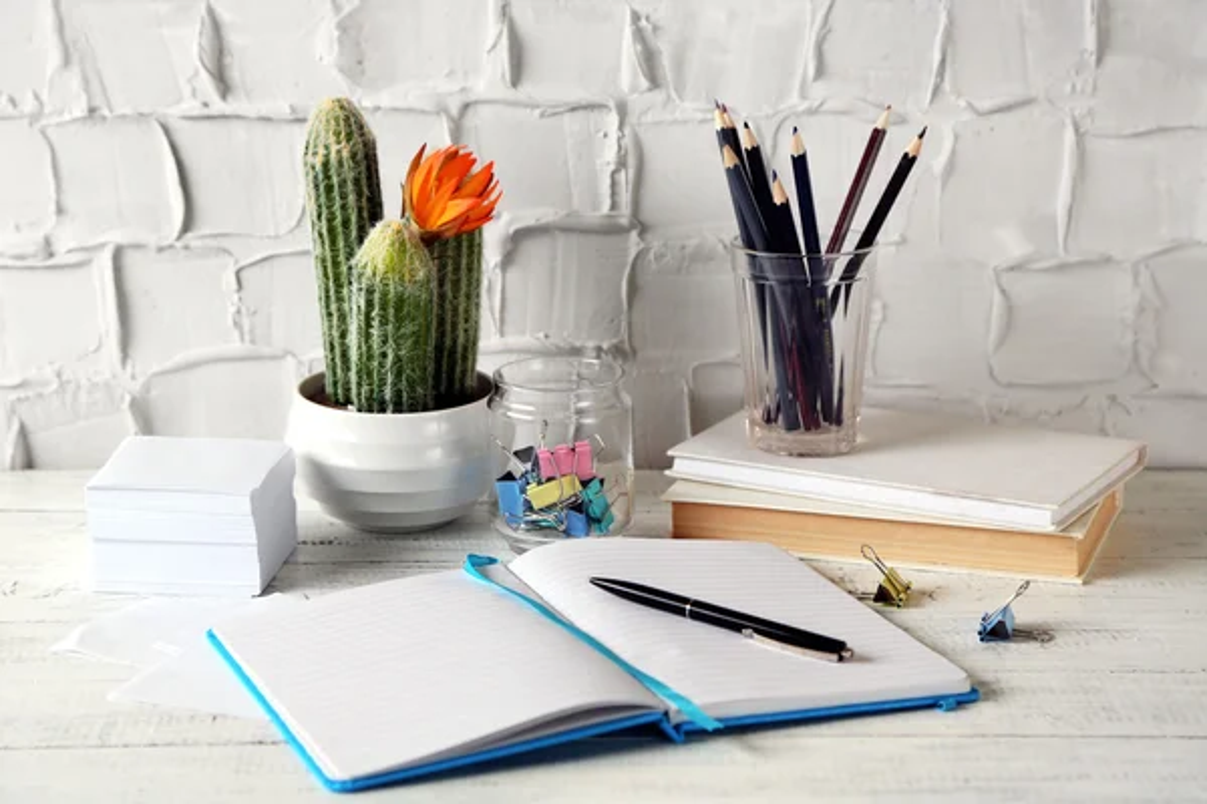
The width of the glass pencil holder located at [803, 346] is 7.0 centimeters.
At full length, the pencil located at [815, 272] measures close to 16.4 centimeters.
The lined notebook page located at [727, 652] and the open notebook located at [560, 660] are 8.5 centimeters apart.
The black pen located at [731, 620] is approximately 1.0 centimeters in width.
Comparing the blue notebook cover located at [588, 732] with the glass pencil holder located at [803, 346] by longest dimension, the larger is the blue notebook cover.
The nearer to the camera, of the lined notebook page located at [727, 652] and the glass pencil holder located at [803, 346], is the lined notebook page.
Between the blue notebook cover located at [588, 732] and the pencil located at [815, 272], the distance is 35.2 centimeters.
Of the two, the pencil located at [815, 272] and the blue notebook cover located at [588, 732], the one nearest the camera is the blue notebook cover.
